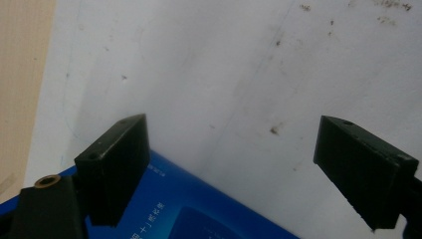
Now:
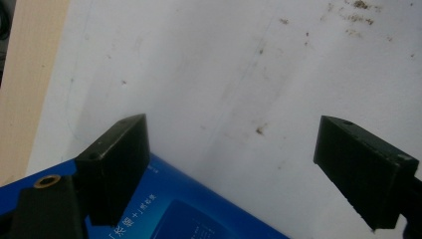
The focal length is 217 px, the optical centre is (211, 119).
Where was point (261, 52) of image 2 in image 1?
[278, 43]
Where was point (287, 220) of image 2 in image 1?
[301, 222]
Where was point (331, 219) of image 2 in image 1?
[349, 222]
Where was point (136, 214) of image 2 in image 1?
[145, 228]
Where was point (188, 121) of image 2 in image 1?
[196, 120]
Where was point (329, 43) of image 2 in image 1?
[357, 33]
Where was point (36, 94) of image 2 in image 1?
[30, 89]
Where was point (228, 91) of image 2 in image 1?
[240, 87]
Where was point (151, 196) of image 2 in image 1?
[159, 205]
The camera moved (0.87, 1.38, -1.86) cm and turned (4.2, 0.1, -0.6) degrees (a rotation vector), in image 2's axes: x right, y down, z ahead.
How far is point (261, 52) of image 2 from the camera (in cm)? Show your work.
In image 1: (278, 43)
Lens distortion: small
With the camera's turn undone = (278, 43) rotated by (-4.2, -0.1, 0.6) degrees = (277, 61)
Shift in x = 277 - 261 = 16 px
Pixels from centre = 277 - 211 = 66 px
Depth = (focal length * move right - pixels from centre * move ahead) / shift = (217 * 0.87 - 66 * (-1.86)) / 16 = (188.79 - (-122.76)) / 16 = 311.55 / 16 = 19.5 cm
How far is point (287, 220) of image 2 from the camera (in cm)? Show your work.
In image 1: (301, 222)
Lens distortion: small
With the camera's turn undone = (301, 222) rotated by (-4.2, -0.1, 0.6) degrees = (303, 243)
Shift in y = 243 - 220 = 23 px
Pixels from centre = 243 - 119 = 124 px
Depth = (focal length * move down - pixels from centre * move ahead) / shift = (217 * 1.38 - 124 * (-1.86)) / 23 = (299.46 - (-230.64)) / 23 = 530.1 / 23 = 23.0 cm
